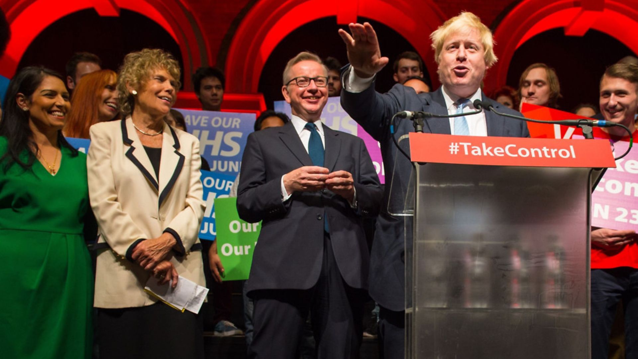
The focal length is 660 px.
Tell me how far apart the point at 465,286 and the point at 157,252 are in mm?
1415

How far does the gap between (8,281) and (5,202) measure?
12.6 inches

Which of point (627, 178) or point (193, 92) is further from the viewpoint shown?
point (193, 92)

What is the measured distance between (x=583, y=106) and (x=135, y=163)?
341 centimetres

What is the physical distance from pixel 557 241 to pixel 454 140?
40 cm

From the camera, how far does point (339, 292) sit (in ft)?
8.53

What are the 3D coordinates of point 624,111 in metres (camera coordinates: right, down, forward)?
(1.43, -0.32, 3.10)

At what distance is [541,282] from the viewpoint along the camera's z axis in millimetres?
1749

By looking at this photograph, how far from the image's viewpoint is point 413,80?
437 centimetres

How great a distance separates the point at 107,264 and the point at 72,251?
16 cm

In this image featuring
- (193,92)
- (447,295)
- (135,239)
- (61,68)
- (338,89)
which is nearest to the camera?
(447,295)

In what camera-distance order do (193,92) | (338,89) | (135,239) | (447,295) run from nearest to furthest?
(447,295), (135,239), (338,89), (193,92)

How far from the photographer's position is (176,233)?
107 inches

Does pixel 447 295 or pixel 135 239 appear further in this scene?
pixel 135 239

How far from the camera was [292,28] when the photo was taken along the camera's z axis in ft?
25.9

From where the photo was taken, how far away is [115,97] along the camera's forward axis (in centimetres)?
358

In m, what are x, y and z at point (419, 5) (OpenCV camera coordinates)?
(1.11, -1.92, 7.30)

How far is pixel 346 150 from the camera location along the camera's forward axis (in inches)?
114

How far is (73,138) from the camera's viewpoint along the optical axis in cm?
330

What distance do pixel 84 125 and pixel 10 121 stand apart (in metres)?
0.66

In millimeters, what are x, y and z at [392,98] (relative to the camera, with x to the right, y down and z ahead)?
(264, -293, 2391)

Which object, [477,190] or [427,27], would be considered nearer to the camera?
[477,190]

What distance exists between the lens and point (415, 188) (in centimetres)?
172
